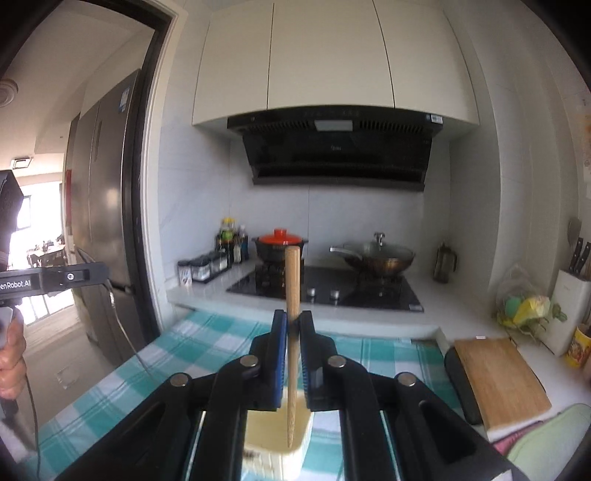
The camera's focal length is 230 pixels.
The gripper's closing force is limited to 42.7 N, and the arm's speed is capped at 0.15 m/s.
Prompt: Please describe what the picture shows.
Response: The picture shows a kitchen in which a dark gripper is positioned around an upright wooden stick above a cream container on a teal and white checked cloth, with a cooktop, cookware and a black range hood behind.

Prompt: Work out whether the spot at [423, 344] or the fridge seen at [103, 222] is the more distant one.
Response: The fridge seen at [103, 222]

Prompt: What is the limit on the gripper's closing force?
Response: 42.7 N.

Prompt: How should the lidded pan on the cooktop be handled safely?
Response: It should be held firmly by its handle and kept level, after checking that it is not hot.

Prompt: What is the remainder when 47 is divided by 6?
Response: The remainder is 5.

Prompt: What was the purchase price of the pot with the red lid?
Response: The price of the pot cannot be determined from the photo.

